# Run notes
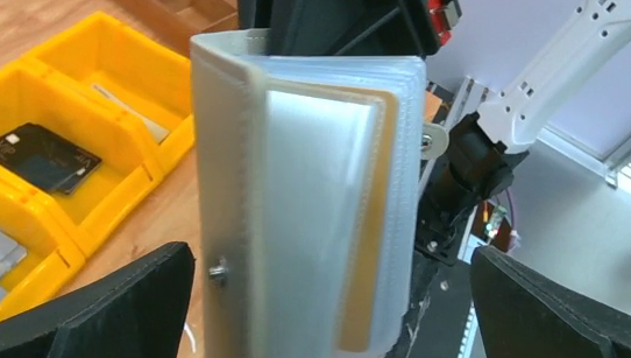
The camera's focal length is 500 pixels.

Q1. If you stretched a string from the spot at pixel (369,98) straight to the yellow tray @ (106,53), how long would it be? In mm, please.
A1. Close to 565 millimeters.

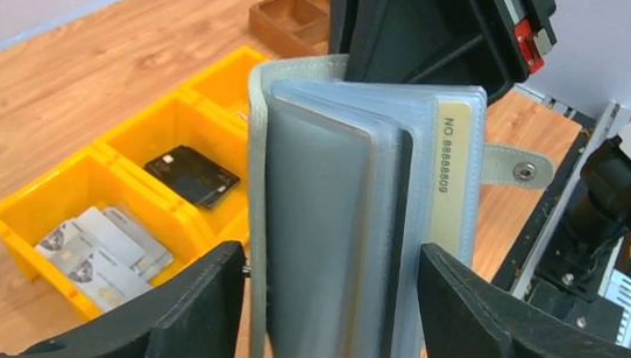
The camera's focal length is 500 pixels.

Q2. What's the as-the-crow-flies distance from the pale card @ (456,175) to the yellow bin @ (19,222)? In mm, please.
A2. 458 millimeters or so.

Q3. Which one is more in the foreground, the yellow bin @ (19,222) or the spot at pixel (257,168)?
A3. That would be the spot at pixel (257,168).

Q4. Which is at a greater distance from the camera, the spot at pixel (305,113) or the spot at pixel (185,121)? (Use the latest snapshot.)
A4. I think the spot at pixel (185,121).

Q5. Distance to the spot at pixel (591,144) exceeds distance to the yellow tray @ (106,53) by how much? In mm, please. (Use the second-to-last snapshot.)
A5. The spot at pixel (591,144) is 250 millimeters farther back.

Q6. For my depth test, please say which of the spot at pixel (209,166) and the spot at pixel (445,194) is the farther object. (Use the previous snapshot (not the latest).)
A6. The spot at pixel (445,194) is more distant.

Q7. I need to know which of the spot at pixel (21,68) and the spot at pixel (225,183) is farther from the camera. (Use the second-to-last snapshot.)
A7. The more distant is the spot at pixel (21,68).

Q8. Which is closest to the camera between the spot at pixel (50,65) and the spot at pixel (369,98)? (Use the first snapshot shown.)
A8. The spot at pixel (369,98) is closer to the camera.

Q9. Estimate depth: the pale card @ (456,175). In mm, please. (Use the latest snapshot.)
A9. 150 millimeters.

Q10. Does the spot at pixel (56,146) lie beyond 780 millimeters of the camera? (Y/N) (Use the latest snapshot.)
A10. N.

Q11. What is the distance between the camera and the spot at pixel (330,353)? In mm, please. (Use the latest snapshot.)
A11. 148 millimeters from the camera.

